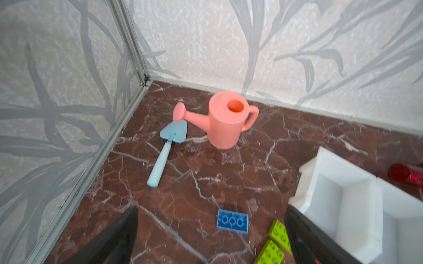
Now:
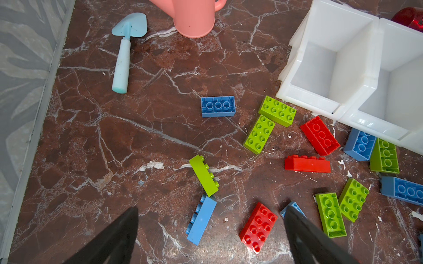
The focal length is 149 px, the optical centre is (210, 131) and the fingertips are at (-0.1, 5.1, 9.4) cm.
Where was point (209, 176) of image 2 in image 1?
out of view
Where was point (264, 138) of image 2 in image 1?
out of view
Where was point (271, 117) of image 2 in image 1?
[280, 246]
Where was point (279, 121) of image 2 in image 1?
[288, 253]
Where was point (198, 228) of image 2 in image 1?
out of view
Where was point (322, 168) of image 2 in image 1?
out of view
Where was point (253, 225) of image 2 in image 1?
out of view
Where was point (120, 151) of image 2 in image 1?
[135, 245]
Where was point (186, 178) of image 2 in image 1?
out of view
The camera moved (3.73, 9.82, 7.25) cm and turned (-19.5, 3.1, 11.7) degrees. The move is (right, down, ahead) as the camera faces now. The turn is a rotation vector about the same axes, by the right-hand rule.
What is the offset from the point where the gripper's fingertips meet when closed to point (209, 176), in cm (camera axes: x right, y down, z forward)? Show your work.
Same point in image 1: out of view, so can't triangulate
Depth ≈ 24.4 cm
Right of the camera ≈ -0.2 cm
Down from the camera ≈ 6.9 cm
Offset = (right, down, depth) - fingertips = (-0.2, 6.9, 24.4) - (-0.1, 5.1, 9.4) = (-0.1, 1.8, 15.0) cm
Would the fingertips close on that exact spot? no
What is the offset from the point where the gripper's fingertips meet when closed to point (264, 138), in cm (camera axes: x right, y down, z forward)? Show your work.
Same point in image 1: out of view, so can't triangulate
Depth ≈ 27.0 cm
Right of the camera ≈ 9.8 cm
Down from the camera ≈ 1.1 cm
Offset = (right, down, depth) - fingertips = (9.8, 1.1, 27.0) - (-0.1, 5.1, 9.4) = (9.9, -4.0, 17.6) cm
Would the fingertips close on that exact spot? no
